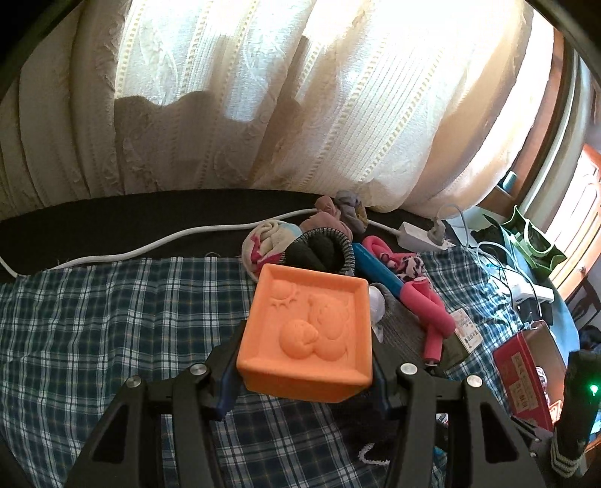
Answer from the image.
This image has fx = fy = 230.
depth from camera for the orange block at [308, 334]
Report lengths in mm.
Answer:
89 millimeters
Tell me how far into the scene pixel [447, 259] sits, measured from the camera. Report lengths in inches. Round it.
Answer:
14 inches
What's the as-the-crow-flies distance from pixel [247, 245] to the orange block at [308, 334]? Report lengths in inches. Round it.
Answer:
6 inches
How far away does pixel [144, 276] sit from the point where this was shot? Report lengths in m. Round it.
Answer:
0.19 meters
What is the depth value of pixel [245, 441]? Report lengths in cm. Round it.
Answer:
12 centimeters
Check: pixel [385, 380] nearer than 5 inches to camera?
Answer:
yes
